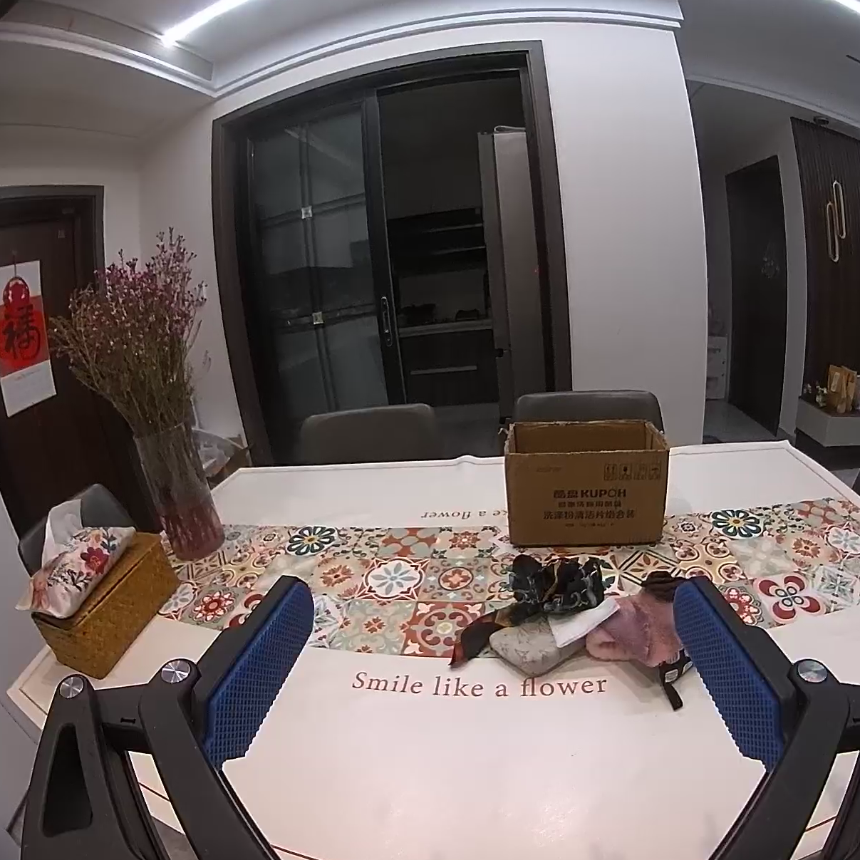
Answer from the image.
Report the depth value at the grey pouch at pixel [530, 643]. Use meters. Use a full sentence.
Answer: In camera coordinates, the grey pouch at pixel [530, 643] has a depth of 0.444m.
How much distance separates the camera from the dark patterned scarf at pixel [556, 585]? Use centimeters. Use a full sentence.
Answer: The dark patterned scarf at pixel [556, 585] has a depth from the camera of 47.5cm.
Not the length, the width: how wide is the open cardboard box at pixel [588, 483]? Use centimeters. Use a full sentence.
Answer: The width across the open cardboard box at pixel [588, 483] works out to 22.9cm.
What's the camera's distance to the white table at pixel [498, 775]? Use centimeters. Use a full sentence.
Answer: The white table at pixel [498, 775] lies at roughly 31.6cm from the camera.
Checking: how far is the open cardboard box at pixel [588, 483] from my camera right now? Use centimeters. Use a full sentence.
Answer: Seen from the camera, the open cardboard box at pixel [588, 483] lies at a depth of 59.7cm.
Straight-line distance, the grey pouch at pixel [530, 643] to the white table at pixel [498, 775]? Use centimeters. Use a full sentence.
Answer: From the grey pouch at pixel [530, 643] to the white table at pixel [498, 775] it is 15.6cm.
